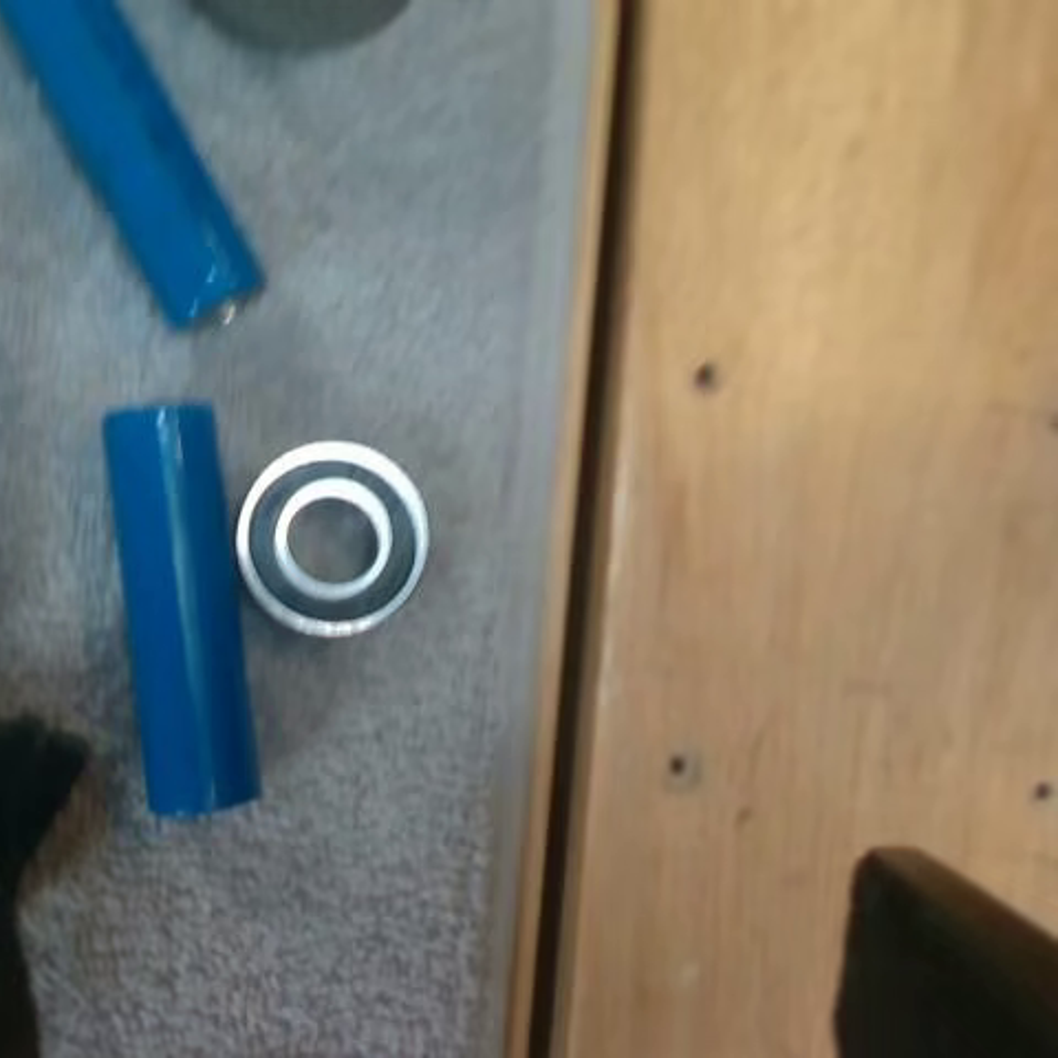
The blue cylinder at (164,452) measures 16 millimetres across.
